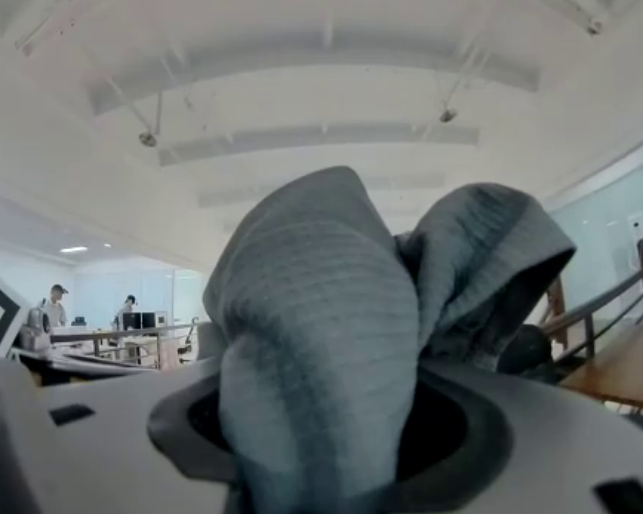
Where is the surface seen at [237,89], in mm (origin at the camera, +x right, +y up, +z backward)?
(-1009, 1939, -2123)

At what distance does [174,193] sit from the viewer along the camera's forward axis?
12.147 ft

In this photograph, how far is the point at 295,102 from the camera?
2.485 metres

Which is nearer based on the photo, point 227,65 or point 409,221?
point 227,65

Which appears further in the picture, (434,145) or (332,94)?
(434,145)

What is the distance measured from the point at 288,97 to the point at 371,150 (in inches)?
67.80

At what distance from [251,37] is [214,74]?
1.707 ft

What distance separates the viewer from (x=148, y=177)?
3040 mm

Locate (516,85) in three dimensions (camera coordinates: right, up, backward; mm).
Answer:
(2485, 2140, -1765)

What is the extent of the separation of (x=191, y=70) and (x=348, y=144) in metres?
2.426

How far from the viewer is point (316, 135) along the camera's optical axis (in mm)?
3108

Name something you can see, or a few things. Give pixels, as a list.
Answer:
- grey garment [313, 316]

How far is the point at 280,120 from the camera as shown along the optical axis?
9.180 ft

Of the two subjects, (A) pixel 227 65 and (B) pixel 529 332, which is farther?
(A) pixel 227 65

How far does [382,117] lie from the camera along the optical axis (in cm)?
284.7

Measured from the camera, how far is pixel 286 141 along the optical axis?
10.194 feet

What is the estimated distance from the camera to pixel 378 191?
15.356ft

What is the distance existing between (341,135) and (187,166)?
2596 mm
